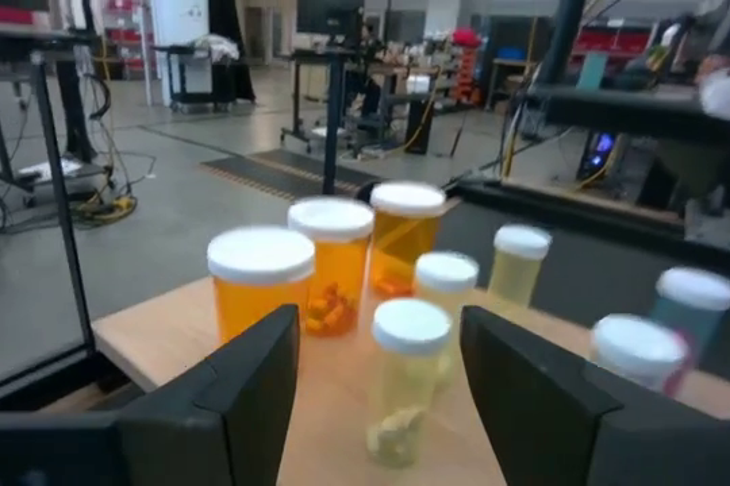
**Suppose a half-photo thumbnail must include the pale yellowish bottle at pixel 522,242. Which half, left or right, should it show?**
right

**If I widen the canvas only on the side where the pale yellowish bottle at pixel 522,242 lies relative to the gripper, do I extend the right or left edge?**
right

